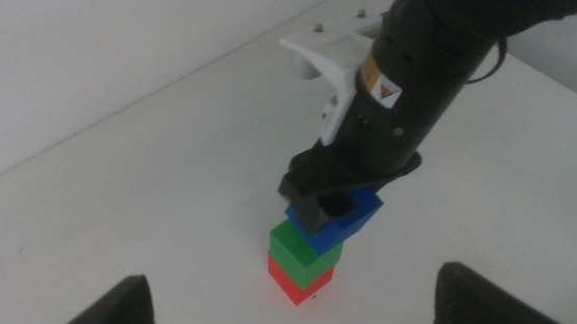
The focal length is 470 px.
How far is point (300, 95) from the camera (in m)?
0.703
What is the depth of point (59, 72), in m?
0.563
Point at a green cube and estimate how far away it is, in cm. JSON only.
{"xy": [305, 266], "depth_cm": 41.2}
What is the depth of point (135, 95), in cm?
66.5
